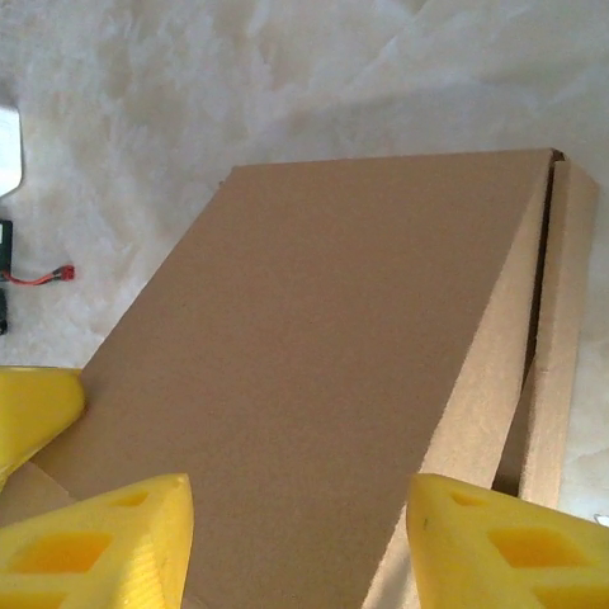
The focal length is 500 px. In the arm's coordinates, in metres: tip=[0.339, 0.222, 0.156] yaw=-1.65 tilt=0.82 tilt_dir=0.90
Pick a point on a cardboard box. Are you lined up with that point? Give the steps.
Cardboard box: pixel (331, 341)
Spot straight below the gripper: (379, 461)
Gap right in the image: about -0.027 m
Gap up in the image: about 0.024 m
Image right, in the arm's axes = (cos(yaw), sin(yaw)) = (cos(-1.65), sin(-1.65)) = (-0.079, -0.997)
Image up, in the arm's axes = (-sin(yaw), cos(yaw)) = (0.997, -0.079)
Move = gap right * image right + gap up * image up = -0.027 * (-0.079, -0.997) + 0.024 * (0.997, -0.079) = (0.026, 0.025) m
New position = tip + move = (0.339, 0.222) + (0.026, 0.025) = (0.365, 0.247) m
Length of the move = sqrt(0.026^2 + 0.025^2) = 0.036 m
Lined up (within 0.02 m)? 0.036 >= 0.02, so no
